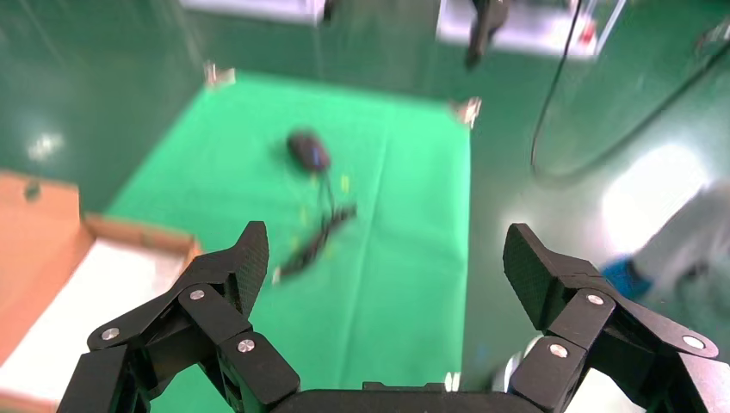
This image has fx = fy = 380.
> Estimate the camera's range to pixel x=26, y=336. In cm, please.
about 46.3 cm
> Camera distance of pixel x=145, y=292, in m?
about 0.507 m
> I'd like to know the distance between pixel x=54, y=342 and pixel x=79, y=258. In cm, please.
about 11.5 cm
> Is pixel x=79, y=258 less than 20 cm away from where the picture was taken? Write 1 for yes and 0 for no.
0
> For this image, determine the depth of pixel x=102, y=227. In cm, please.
about 53.1 cm
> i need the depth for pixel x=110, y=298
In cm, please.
about 49.8 cm
